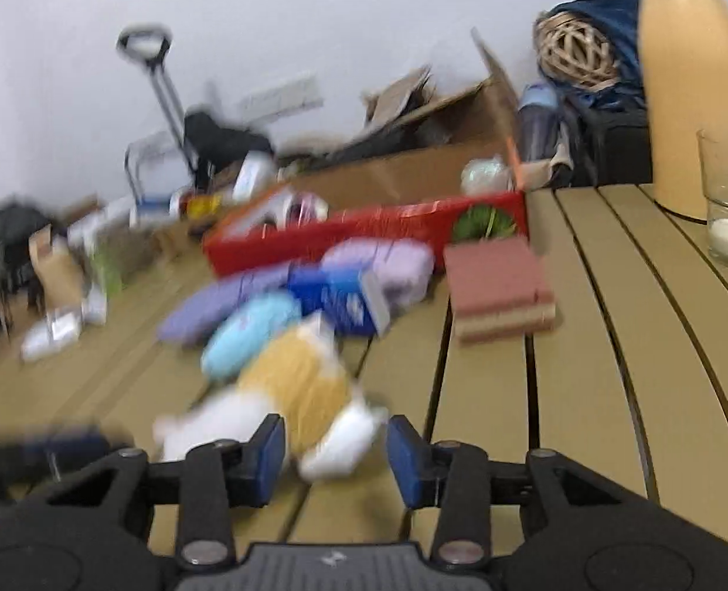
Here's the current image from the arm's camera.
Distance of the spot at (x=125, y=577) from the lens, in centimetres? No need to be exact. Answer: 4
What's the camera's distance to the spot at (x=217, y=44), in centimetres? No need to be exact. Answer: 106
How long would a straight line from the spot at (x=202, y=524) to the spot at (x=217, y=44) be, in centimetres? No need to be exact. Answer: 132
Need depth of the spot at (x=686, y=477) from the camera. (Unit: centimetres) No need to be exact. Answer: 15
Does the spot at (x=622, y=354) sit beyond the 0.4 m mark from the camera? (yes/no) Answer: no
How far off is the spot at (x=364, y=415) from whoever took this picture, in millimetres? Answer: 201
